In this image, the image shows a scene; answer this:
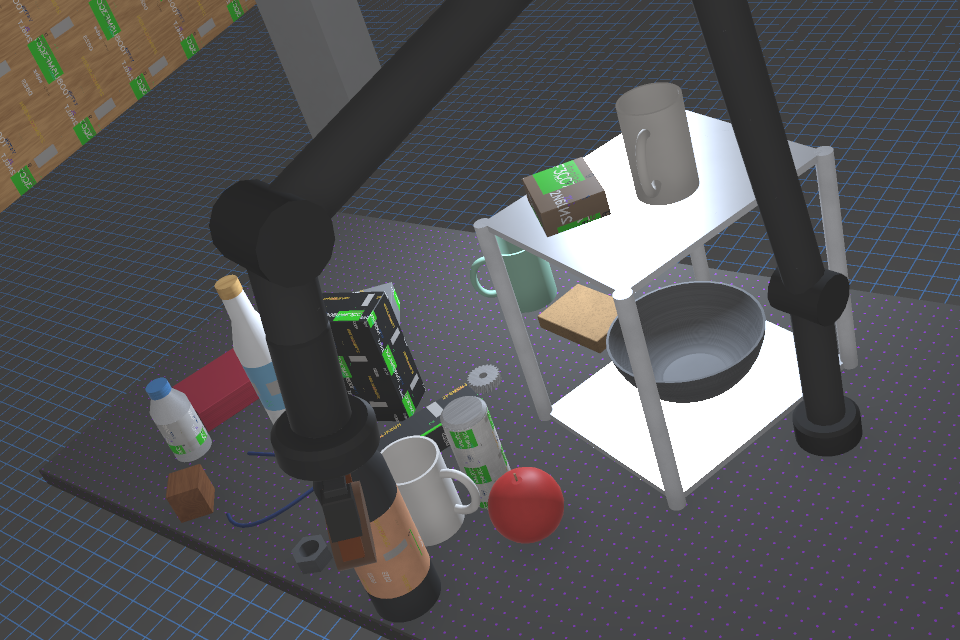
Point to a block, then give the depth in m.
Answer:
(190, 493), 1.403 m

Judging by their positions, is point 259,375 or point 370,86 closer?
point 370,86

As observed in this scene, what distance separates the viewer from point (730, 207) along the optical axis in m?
1.117

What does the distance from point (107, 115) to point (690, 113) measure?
13.619 ft

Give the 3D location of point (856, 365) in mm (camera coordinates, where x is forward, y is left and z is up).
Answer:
(1306, -435, -53)

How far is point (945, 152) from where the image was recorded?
9.820 feet

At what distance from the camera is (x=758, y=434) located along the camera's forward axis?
1260mm

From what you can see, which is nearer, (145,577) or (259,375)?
(259,375)

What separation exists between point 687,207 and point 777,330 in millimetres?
316

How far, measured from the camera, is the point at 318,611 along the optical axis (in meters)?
2.333

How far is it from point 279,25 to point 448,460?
277.2 cm

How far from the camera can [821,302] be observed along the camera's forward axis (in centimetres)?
108.8

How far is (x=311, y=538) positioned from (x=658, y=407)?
1.461ft

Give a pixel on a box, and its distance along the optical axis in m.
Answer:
[374, 353], 1.395 m

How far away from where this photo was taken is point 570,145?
3.608m

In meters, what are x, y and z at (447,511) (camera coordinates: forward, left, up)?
(1.260, 0.036, -0.213)

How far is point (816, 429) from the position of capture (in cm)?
119.9

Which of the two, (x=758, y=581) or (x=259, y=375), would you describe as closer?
(x=758, y=581)

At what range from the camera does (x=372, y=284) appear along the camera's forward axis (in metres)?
1.749
